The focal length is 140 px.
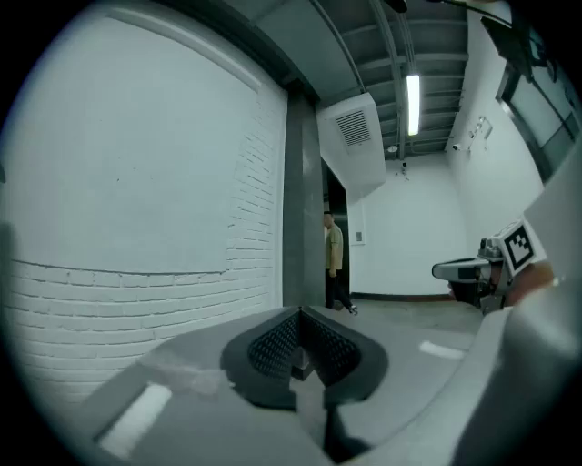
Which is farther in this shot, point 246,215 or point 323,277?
point 323,277

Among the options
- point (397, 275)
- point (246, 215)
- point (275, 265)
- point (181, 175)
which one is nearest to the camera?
point (181, 175)

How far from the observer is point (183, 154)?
539mm

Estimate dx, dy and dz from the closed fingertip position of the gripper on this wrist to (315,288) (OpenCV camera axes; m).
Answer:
(0.160, 0.386, 0.936)

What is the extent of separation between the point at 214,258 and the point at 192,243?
138 millimetres

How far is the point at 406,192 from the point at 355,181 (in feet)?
3.874

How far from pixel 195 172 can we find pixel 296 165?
788mm

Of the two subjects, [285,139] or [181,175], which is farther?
[285,139]

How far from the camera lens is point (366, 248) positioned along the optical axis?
2.790 metres

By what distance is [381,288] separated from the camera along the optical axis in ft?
8.213

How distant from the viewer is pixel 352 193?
10.119 feet

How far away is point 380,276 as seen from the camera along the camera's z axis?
8.392 ft

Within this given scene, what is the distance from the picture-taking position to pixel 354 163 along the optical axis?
2.223 meters

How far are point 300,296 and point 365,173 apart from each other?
267.3 cm

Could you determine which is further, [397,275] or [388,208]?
[388,208]

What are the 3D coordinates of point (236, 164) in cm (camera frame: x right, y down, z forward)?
(-38.0, -46.0, 82.0)

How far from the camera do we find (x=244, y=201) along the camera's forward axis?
85.7 centimetres

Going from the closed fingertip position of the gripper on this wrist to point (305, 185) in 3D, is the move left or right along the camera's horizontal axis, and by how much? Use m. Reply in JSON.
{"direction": "right", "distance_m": 0.081}

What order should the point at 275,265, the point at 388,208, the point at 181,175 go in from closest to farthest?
the point at 181,175
the point at 275,265
the point at 388,208

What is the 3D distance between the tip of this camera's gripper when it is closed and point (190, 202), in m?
0.735

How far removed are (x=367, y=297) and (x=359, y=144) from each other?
294.2cm

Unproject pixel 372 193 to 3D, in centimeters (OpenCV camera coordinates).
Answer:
(180.9, -92.1, 285.6)

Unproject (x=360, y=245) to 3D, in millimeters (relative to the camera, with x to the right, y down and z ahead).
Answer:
(1477, 269, 2865)

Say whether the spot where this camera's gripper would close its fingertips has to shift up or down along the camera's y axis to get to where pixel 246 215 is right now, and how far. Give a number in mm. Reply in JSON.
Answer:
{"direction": "up", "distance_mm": 171}

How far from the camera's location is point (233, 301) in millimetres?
723

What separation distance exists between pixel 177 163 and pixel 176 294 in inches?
25.00

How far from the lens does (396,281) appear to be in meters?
2.367
